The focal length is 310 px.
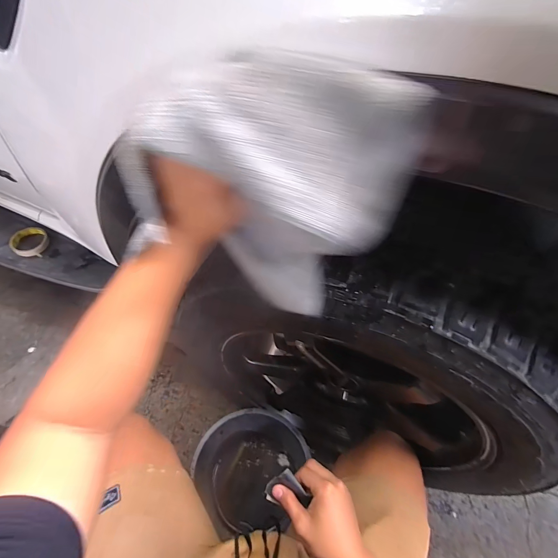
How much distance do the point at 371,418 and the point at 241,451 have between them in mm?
376

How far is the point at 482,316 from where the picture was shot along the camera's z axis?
1.169 feet

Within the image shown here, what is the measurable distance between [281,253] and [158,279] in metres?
0.136

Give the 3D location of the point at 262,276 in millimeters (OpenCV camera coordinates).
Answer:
(-19, -4, 366)

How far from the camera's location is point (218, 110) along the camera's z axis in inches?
8.98

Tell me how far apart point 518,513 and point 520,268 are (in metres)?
0.835

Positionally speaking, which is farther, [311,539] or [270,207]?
[311,539]

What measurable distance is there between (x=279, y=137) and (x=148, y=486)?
2.141 ft

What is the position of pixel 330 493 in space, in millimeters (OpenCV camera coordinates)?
(73, 300, 445)

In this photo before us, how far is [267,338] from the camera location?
0.764m

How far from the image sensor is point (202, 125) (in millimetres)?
230

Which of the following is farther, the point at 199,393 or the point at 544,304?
the point at 199,393

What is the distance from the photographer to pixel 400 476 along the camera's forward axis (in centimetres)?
59.9

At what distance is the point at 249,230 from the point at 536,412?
0.405m

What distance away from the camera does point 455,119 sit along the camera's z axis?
0.411m

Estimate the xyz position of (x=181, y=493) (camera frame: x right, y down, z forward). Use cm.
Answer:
(-18.6, 41.0, 60.7)

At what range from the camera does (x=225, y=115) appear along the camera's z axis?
0.228m

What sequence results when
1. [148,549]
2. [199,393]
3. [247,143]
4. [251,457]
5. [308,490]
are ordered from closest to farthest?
1. [247,143]
2. [308,490]
3. [148,549]
4. [251,457]
5. [199,393]

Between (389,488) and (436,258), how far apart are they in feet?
1.439

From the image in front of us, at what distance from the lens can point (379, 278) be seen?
371 millimetres

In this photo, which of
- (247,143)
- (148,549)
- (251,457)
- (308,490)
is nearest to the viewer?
(247,143)

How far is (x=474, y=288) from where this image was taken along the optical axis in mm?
369
